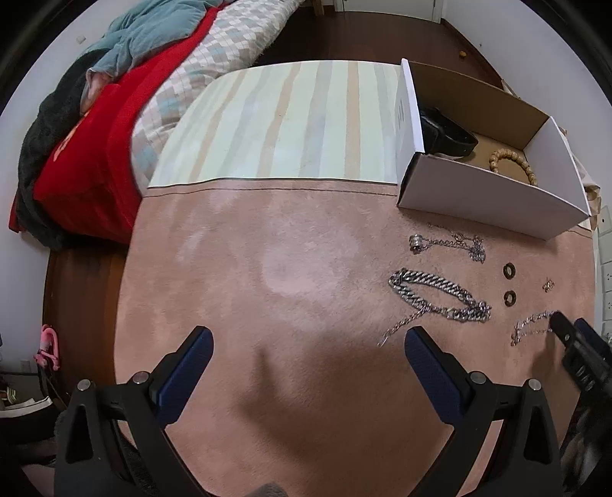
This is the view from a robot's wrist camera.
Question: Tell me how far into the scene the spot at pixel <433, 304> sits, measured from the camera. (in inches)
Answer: Looks like 6.1 in.

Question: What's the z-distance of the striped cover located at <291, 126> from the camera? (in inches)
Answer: It's 8.4 in away.

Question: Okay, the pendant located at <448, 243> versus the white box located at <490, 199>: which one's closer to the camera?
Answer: The white box, it seems.

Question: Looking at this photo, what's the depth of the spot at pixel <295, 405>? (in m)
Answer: The camera is 0.151 m from the spot at pixel <295, 405>.

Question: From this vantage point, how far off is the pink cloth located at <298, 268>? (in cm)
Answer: The camera is 17.6 cm from the pink cloth located at <298, 268>.

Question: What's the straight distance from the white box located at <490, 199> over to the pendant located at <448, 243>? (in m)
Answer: Approximately 0.051 m.

